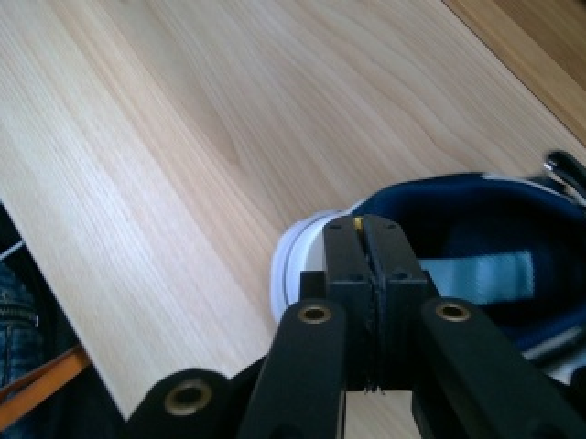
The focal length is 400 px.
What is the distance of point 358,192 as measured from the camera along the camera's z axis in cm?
23.4

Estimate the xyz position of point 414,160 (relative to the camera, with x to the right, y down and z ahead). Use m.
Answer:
(0.075, -0.037, 0.239)

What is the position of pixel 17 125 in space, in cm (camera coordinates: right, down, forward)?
(-16.5, -5.7, 25.3)

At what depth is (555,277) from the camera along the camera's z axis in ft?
0.479

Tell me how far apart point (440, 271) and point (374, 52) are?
0.562ft

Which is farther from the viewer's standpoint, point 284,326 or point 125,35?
point 125,35

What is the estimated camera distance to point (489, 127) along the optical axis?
243mm

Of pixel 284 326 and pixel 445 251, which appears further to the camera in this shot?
pixel 445 251

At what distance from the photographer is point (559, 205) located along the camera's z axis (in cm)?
14.7

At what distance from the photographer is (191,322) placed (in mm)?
218

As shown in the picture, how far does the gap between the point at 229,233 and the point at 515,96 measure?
0.665 feet

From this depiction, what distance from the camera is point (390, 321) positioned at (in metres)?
0.076

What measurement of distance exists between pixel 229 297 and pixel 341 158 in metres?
0.104

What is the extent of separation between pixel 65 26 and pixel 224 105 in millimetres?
121

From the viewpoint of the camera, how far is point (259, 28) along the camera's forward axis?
0.268m

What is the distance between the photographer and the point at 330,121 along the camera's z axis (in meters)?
0.248

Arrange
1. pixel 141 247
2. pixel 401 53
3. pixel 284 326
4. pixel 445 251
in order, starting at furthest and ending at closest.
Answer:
pixel 401 53, pixel 141 247, pixel 445 251, pixel 284 326

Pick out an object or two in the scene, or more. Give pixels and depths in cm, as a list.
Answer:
- table (167, 138): 24.8 cm
- shoe (506, 275): 14.8 cm
